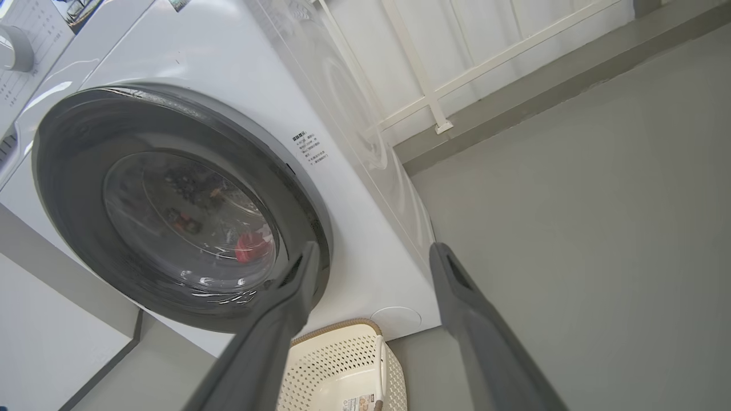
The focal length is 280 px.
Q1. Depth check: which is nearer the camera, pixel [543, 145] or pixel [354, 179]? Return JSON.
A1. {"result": "pixel [354, 179]"}

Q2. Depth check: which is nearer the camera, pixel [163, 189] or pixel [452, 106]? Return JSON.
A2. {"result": "pixel [163, 189]"}

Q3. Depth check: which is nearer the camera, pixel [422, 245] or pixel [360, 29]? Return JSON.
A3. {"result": "pixel [422, 245]"}

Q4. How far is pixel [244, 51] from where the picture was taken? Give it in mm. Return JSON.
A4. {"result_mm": 325}

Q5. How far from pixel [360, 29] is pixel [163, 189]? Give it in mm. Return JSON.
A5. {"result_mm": 1101}

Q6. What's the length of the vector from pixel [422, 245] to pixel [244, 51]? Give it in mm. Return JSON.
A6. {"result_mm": 470}

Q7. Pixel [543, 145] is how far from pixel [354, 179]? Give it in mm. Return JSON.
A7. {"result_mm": 833}

